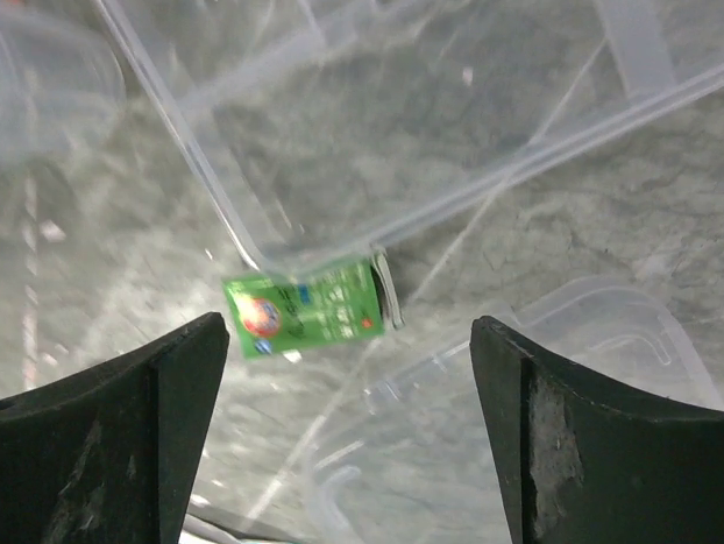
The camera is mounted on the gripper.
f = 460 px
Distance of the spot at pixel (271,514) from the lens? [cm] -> Approximately 22.4 cm.
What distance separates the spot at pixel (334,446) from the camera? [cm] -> Approximately 21.0 cm.
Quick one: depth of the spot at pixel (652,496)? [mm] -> It's 60 mm away.
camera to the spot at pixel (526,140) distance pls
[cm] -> The spot at pixel (526,140) sits about 16.8 cm away.
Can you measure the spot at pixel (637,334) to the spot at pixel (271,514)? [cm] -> Somewhere around 18.6 cm.
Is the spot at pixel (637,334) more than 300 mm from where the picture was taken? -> no
